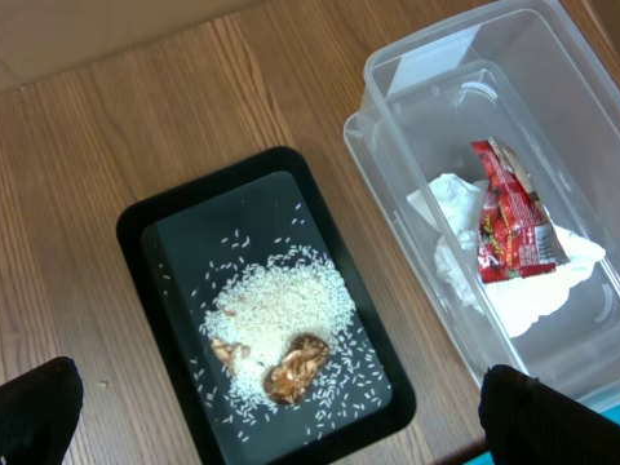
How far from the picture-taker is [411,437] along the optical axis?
0.39 meters

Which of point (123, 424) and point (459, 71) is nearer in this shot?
point (123, 424)

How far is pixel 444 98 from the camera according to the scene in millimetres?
459

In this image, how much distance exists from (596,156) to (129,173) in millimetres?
450

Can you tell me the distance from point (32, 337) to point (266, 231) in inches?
9.58

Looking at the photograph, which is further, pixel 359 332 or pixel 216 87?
pixel 216 87

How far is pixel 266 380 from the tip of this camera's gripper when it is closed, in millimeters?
307

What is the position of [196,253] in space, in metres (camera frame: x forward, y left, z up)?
(0.405, 0.111, -0.021)

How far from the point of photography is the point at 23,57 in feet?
1.29

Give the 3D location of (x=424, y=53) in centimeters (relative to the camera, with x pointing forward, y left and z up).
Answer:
(37.8, -10.1, 15.8)

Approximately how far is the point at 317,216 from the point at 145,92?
0.23 m

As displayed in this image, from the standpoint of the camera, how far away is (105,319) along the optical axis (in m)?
0.39

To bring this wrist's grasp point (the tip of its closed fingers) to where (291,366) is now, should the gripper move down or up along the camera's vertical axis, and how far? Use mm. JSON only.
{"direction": "down", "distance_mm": 88}

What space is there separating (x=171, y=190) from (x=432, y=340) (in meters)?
0.29

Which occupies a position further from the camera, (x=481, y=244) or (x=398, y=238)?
(x=398, y=238)

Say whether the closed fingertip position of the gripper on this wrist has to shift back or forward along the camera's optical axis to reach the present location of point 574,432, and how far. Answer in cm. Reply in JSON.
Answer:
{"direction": "back", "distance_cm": 2.5}

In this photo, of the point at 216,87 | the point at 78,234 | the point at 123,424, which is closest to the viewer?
the point at 123,424

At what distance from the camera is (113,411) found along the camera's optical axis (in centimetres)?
37.0

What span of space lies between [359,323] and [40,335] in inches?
11.94

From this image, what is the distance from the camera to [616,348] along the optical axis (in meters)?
0.42

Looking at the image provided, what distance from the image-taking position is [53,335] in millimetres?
379

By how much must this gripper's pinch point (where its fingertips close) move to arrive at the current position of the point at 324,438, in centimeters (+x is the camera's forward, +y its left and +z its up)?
(28.7, -2.0, -15.4)

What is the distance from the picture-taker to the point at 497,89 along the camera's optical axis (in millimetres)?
465

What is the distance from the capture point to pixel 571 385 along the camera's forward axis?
0.41 metres

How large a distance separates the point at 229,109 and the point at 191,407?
29.8cm

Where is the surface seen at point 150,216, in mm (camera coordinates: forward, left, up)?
(405, 158, 16)

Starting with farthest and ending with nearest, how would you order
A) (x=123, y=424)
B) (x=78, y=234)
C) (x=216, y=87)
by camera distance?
(x=216, y=87)
(x=78, y=234)
(x=123, y=424)
